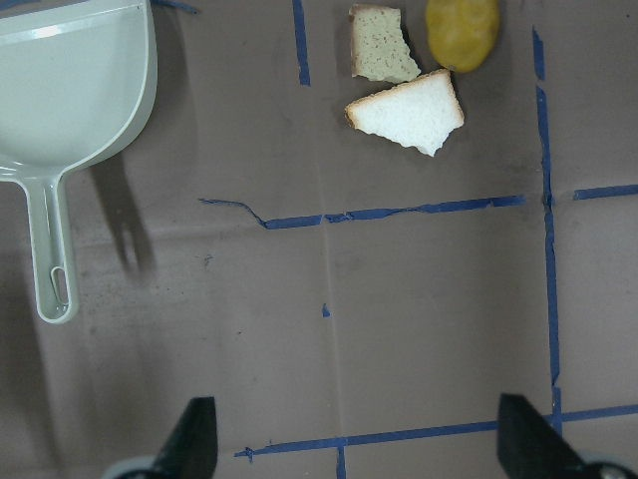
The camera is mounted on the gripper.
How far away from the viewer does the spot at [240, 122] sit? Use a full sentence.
The z-distance from the camera to the spot at [240, 122] is 46.4 centimetres.
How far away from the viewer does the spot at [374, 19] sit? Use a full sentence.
The z-distance from the camera to the spot at [374, 19] is 44.1 centimetres.
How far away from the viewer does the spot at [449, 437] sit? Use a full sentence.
The z-distance from the camera to the spot at [449, 437] is 50.0 centimetres.
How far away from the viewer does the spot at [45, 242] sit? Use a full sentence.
The z-distance from the camera to the spot at [45, 242] is 39.2 centimetres.
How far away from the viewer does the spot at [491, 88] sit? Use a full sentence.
The z-distance from the camera to the spot at [491, 88] is 46.7 centimetres.
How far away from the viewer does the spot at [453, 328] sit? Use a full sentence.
The z-distance from the camera to the spot at [453, 328] is 48.9 centimetres.
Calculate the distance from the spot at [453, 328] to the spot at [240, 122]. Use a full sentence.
The direct distance between the spot at [453, 328] and the spot at [240, 122] works out to 30.6 centimetres.
